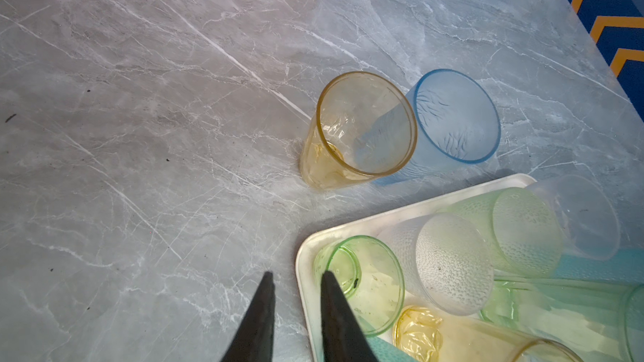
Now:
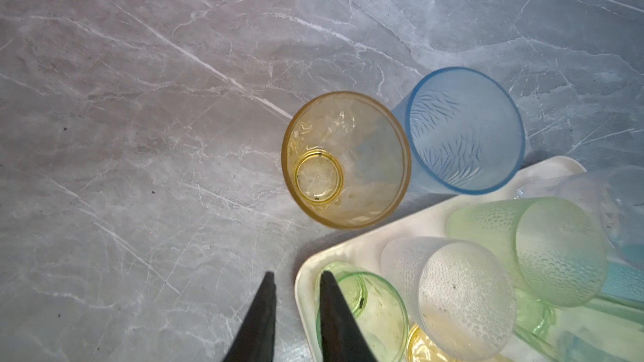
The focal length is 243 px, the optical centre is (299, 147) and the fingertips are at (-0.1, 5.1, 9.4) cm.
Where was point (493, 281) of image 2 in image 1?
[474, 255]
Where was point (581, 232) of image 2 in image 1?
[542, 221]
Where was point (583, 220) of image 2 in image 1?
[543, 211]
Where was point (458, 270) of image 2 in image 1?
[443, 253]
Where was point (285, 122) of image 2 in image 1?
[296, 114]
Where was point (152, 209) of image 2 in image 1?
[165, 175]
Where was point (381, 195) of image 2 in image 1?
[385, 167]
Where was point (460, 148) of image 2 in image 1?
[448, 144]
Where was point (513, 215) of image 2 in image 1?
[490, 200]
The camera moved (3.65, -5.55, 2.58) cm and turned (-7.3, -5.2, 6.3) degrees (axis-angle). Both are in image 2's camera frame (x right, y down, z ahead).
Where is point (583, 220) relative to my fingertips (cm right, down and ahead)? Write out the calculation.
In image 1: (543, 211)
Lens distortion: small
Corrected for the turn = (543, 211) rotated by (7.3, 5.2, -6.3) degrees = (591, 153)
Parallax in y = 153 - 220 = -67 px
Pixels from centre = 153 - 147 = 6 px
Depth = (focal length * move down - pixels from centre * move ahead) / parallax = (243 * (-5.55) - 6 * 2.58) / (-67) = (-1348.65 - 15.48) / (-67) = -1364.13 / (-67) = 20.4 cm
Right of the camera ≈ 23.9 cm
Down from the camera ≈ 5.8 cm
Offset = (right, down, depth) - fingertips = (23.9, 5.8, 20.4) - (-0.1, 5.1, 9.4) = (24.0, 0.7, 11.0) cm
Would the fingertips close on that exact spot? no
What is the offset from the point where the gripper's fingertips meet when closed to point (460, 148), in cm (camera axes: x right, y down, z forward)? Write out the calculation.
In image 1: (448, 144)
Lens distortion: small
Corrected for the turn = (448, 144) rotated by (7.3, 5.2, -6.3) degrees = (480, 93)
Parallax in y = 93 - 148 = -55 px
Pixels from centre = 93 - 147 = -54 px
Depth = (focal length * move down - pixels from centre * move ahead) / parallax = (243 * (-5.55) - (-54) * 2.58) / (-55) = (-1348.65 - (-139.32)) / (-55) = -1209.33 / (-55) = 22.0 cm
Right of the camera = (x - centre x) * depth / focal length = (460 - 299) * 22.0 / 243 = 14.6 cm
Down from the camera = (y - centre y) * depth / focal length = (148 - 147) * 22.0 / 243 = 0.1 cm
Offset = (right, down, depth) - fingertips = (14.6, 0.1, 22.0) - (-0.1, 5.1, 9.4) = (14.7, -5.0, 12.6) cm
Would the fingertips close on that exact spot? no
